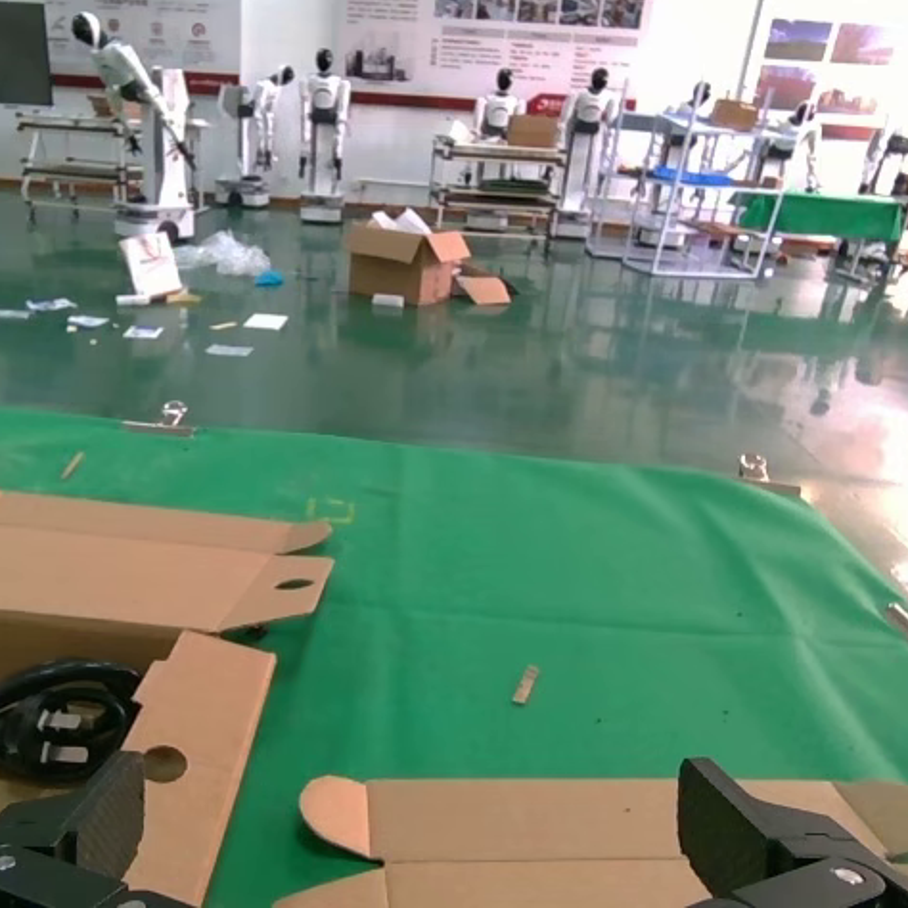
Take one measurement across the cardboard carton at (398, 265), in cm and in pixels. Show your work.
Physical span ~ 56.0 cm
Endpoints: (351, 261), (452, 270)
Span in the image = sqrt((452 - 351)**2 + (270 - 261)**2) = 101 px
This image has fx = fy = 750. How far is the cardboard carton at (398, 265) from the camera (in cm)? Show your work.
Depth = focal length * physical span / span in the image = 750 * 56.0 / 101 = 415.8 cm
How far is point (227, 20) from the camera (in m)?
5.376
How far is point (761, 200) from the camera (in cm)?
465.8
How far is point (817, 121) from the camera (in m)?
4.826
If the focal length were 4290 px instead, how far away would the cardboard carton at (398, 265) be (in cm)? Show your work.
Depth = focal length * physical span / span in the image = 4290 * 56.0 / 101 = 2378.6 cm
